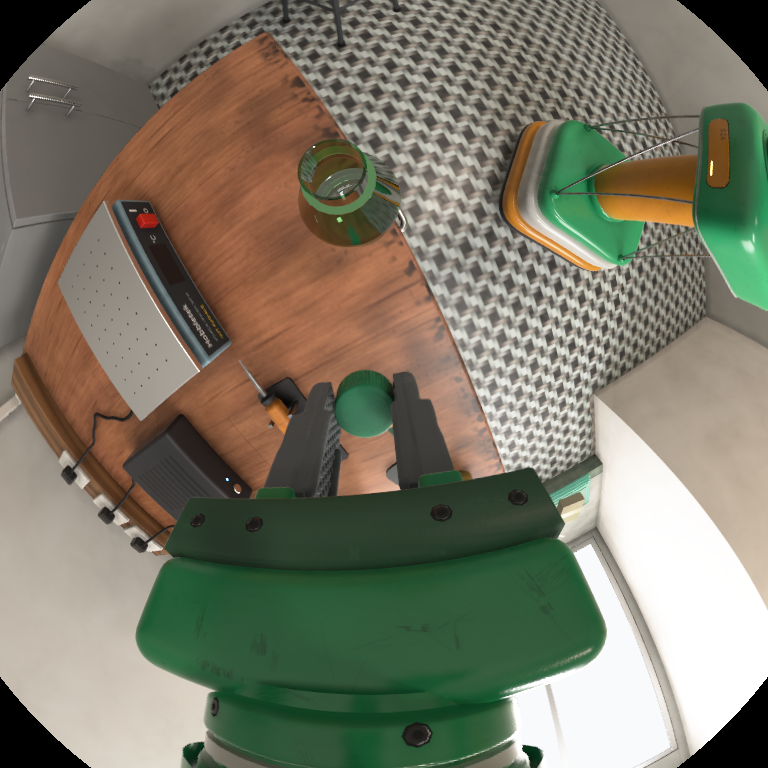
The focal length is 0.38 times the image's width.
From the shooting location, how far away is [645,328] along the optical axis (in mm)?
1058

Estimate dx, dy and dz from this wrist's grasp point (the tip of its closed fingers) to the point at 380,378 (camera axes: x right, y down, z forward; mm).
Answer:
(8, -11, -7)

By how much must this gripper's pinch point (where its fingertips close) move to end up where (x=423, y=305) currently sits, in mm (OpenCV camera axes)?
(48, -86, 125)

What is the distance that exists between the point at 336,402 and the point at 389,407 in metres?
0.026

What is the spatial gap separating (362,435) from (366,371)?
0.108 ft

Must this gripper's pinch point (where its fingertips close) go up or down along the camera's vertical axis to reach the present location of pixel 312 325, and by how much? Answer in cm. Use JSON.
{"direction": "up", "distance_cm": 6.8}

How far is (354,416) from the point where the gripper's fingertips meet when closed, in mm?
14

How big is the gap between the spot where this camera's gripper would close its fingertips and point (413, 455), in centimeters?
6.7

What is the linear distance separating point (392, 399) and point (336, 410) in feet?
0.091

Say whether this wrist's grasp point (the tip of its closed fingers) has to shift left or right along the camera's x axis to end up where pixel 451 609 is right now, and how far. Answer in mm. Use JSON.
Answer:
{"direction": "right", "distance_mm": 21}

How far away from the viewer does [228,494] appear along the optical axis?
33.9 centimetres

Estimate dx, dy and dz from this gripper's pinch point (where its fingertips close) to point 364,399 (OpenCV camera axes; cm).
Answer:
(0.0, -0.1, -1.5)

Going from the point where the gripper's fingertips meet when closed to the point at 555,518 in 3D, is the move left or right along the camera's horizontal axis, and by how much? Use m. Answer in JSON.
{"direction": "right", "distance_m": 0.046}

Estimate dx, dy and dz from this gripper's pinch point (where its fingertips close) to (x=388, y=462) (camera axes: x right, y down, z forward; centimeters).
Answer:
(1.5, 9.3, 21.7)

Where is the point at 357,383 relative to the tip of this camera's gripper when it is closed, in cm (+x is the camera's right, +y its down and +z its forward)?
(-0.3, -0.9, -1.6)

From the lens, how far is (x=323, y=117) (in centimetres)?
18.6

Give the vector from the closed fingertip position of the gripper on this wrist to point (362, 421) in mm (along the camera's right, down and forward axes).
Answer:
(-1, 10, -9)

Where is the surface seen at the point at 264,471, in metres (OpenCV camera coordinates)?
(-0.169, 0.124, 0.375)

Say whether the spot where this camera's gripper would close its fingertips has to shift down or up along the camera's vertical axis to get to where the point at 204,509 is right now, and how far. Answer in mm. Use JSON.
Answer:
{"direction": "down", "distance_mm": 25}

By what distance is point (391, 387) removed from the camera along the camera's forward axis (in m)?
0.148
